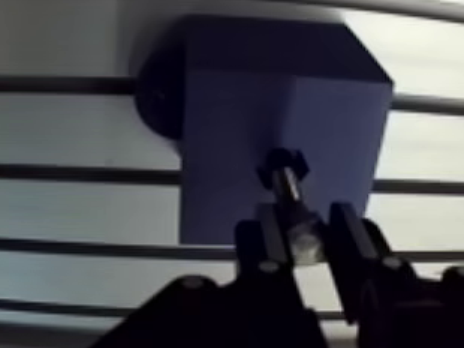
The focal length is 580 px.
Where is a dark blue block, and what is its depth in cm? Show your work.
Position in the image: (289, 86)
Edge pixels: (183, 130), (382, 133)
Apparent span = √((382 − 183)² + (133 − 130)²) = 199 px
Actual span ≈ 7.3 cm
Distance = focal length × actual span / apparent span = 580 × 7.3 / 199 = 21.3 cm
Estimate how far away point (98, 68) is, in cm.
26.3
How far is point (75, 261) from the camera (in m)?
0.33
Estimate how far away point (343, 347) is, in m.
0.36
